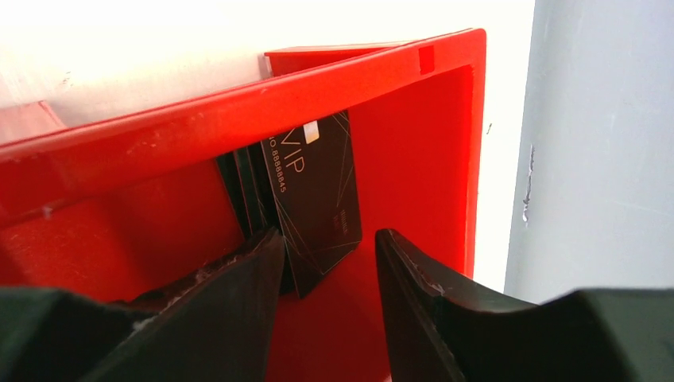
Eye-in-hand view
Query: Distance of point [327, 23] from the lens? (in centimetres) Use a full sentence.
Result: Point [327, 23] sits 16.4 centimetres from the camera.
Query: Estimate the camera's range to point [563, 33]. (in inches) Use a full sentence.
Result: In this image, the depth of point [563, 33] is roughly 12.5 inches.
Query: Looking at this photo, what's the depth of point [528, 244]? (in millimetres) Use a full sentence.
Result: In camera coordinates, point [528, 244] has a depth of 433 millimetres.
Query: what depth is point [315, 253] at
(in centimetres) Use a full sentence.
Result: Point [315, 253] has a depth from the camera of 16.1 centimetres.
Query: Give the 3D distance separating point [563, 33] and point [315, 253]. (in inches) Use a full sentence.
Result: The actual distance between point [563, 33] and point [315, 253] is close to 12.8 inches.
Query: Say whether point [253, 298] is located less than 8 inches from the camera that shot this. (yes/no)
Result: yes
